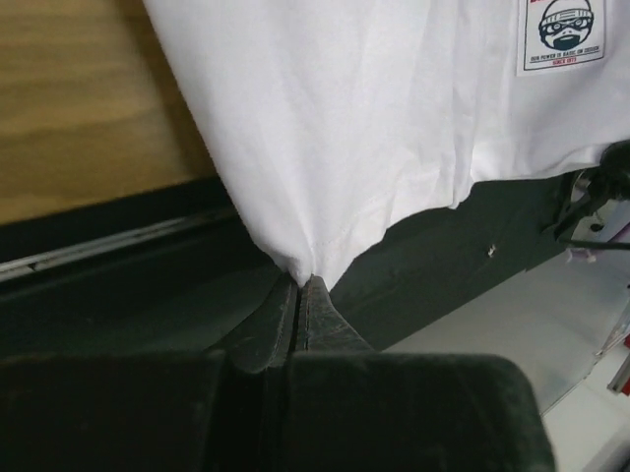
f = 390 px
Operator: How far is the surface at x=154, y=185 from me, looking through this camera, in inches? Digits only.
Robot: 4.9
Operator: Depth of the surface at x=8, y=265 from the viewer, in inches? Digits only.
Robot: 4.4
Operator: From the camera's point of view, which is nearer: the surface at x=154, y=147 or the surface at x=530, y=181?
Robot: surface at x=154, y=147
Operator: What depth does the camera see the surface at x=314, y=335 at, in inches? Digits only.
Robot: 3.4
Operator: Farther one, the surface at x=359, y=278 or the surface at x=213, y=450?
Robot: surface at x=359, y=278
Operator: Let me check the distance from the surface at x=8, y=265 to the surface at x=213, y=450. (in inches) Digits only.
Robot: 4.4
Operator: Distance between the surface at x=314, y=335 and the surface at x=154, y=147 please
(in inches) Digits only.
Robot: 3.1
